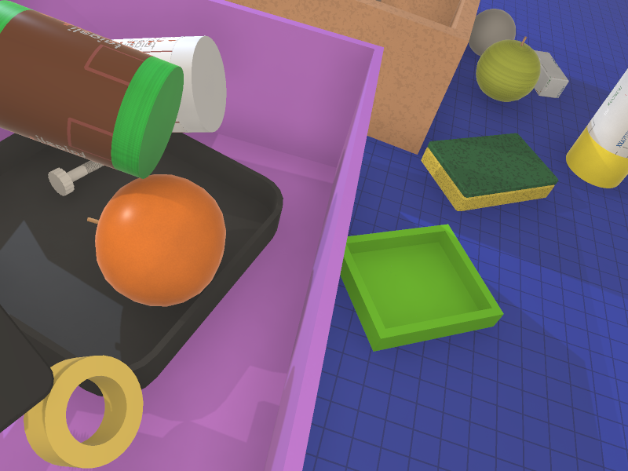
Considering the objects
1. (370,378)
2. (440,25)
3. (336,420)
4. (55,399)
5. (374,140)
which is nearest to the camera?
(55,399)

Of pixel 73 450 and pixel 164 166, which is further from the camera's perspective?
pixel 164 166

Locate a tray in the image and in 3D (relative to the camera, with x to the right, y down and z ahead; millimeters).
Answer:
(414, 286), at (76, 39, 415)

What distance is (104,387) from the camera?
11.18 inches

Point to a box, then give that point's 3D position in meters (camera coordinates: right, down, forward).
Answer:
(549, 77), at (0.274, -0.184, 0.640)

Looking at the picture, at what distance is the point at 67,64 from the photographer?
0.910 feet

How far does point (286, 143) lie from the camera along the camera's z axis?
0.478 meters

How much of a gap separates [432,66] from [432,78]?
11 millimetres

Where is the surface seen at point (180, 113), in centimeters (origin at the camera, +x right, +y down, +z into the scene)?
(-8.7, -7.9, 35.7)

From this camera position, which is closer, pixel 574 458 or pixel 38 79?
pixel 38 79

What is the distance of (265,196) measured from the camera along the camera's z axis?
16.82 inches

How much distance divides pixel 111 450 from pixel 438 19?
61.3 cm

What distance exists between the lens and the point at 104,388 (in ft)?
0.933

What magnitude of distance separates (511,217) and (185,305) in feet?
0.996

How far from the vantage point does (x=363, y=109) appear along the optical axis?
34.8cm

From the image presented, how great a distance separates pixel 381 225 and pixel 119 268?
224 mm

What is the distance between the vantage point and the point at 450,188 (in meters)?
0.488

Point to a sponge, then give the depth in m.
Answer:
[487,171], 0.495 m

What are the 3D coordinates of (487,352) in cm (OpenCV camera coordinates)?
(12.4, 8.4, 39.2)

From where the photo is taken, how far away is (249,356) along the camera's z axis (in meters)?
0.348
